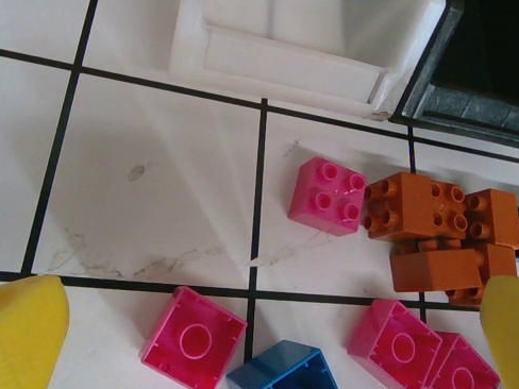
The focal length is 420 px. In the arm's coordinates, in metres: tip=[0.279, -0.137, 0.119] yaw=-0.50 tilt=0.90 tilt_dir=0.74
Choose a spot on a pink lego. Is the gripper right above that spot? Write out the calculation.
Pink lego: at (189, 348)
Where the gripper would land: (189, 301)
Error right in the image ≈ 0.002 m
Error up in the image ≈ -0.018 m
Image right, in the arm's axes = (cos(yaw), sin(yaw)) = (cos(-0.50), sin(-0.50)) = (0.878, -0.479)
Image up, in the arm's axes = (-sin(yaw), cos(yaw)) = (0.479, 0.878)
Move = error right × image right + error up × image up = 0.002 × (0.878, -0.479) + (-0.018) × (0.479, 0.878) = (-0.007, -0.017) m
New position = tip + move = (0.279, -0.137) + (-0.007, -0.017) = (0.272, -0.154) m
Length of the move = √((-0.007)² + (-0.017)²) = 0.018 m
Lined up (within 0.02 m)? 0.018 < 0.02, so yes
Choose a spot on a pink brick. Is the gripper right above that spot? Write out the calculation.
Pink brick: at (392, 343)
Where the gripper would land: (189, 301)
Error right in the image ≈ 0.097 m
Error up in the image ≈ -0.019 m
Image right, in the arm's axes = (cos(yaw), sin(yaw)) = (cos(-0.50), sin(-0.50)) = (0.878, -0.479)
Image up, in the arm's axes = (-sin(yaw), cos(yaw)) = (0.479, 0.878)
Move = error right × image right + error up × image up = 0.097 × (0.878, -0.479) + (-0.019) × (0.479, 0.878) = (0.076, -0.063) m
New position = tip + move = (0.279, -0.137) + (0.076, -0.063) = (0.355, -0.200) m
Length of the move = √(0.076² + (-0.063)²) = 0.099 m
Lined up (within 0.02 m)? 0.099 ≥ 0.02, so no
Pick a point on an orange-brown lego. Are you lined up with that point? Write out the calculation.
Orange-brown lego: at (492, 216)
Where the gripper would land: (189, 301)
Error right in the image ≈ 0.162 m
Error up in the image ≈ 0.044 m
Image right, in the arm's axes = (cos(yaw), sin(yaw)) = (cos(-0.50), sin(-0.50)) = (0.878, -0.479)
Image up, in the arm's axes = (-sin(yaw), cos(yaw)) = (0.479, 0.878)
Move = error right × image right + error up × image up = 0.162 × (0.878, -0.479) + 0.044 × (0.479, 0.878) = (0.163, -0.039) m
New position = tip + move = (0.279, -0.137) + (0.163, -0.039) = (0.442, -0.176) m
Length of the move = √(0.163² + (-0.039)²) = 0.168 m
Lined up (within 0.02 m)? 0.168 ≥ 0.02, so no
